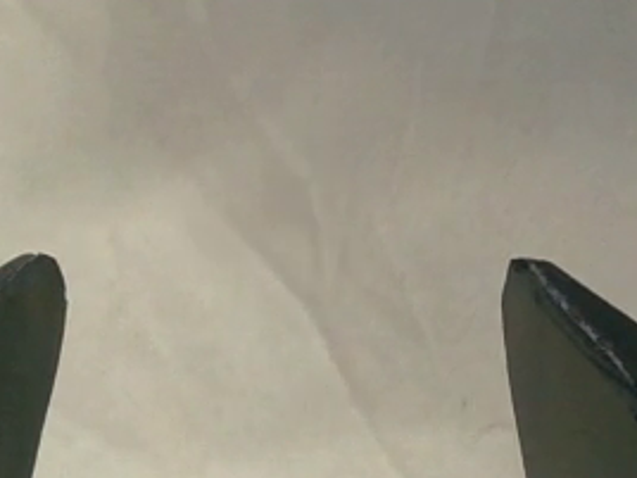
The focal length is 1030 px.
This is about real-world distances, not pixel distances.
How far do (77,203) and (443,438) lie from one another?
0.09 meters

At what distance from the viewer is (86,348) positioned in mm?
204

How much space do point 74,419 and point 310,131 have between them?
73 millimetres

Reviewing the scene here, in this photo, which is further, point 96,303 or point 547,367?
point 96,303

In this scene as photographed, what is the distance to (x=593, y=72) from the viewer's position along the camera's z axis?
0.20m

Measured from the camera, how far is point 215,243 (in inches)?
7.93

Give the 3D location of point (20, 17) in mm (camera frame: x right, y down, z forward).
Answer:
(-57, -42, 195)

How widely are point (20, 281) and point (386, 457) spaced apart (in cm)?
9.9

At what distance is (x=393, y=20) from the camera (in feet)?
0.64

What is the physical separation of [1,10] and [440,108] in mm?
86

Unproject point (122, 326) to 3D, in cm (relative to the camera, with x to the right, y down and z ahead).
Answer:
(-3.8, 1.7, 20.4)

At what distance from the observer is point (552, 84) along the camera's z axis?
0.645 feet

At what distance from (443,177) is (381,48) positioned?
2.7 centimetres

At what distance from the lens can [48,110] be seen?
0.647ft

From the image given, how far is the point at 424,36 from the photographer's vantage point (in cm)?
19.5

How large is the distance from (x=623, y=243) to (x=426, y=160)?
0.04 metres

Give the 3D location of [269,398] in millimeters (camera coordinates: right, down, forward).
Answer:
(-10, 31, 207)

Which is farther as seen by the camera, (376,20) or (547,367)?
(376,20)

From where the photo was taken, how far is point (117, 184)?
0.20 m

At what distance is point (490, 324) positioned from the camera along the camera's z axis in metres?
0.20
